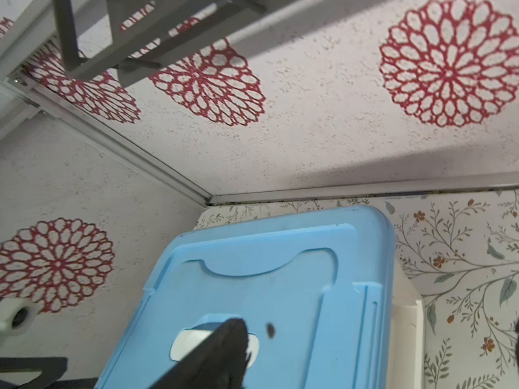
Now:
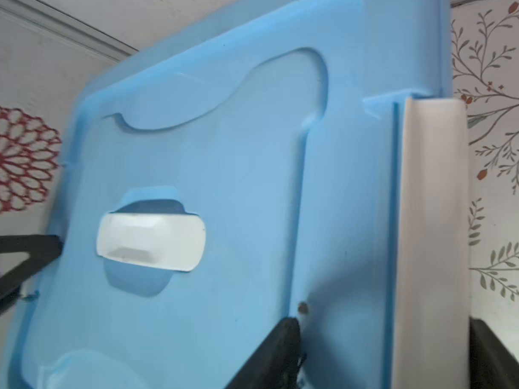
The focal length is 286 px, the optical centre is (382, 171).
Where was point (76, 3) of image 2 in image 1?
[168, 153]
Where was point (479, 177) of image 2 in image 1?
[448, 321]
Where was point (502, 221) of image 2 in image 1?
[464, 358]
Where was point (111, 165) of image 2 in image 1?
[203, 290]
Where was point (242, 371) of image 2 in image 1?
on the gripper
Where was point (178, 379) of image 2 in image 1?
out of view
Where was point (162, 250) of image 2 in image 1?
hidden
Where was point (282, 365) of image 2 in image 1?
on the gripper
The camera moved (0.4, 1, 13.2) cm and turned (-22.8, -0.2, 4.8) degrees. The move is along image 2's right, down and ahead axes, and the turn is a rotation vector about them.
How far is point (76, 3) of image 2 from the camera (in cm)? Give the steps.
In image 1: (168, 153)
Lens distortion: small, but non-square pixels can throw off triangulation
Depth ≈ 47.6 cm
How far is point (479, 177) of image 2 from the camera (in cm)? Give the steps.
In image 1: (448, 321)
Lens distortion: small, but non-square pixels can throw off triangulation
Depth ≈ 25.4 cm
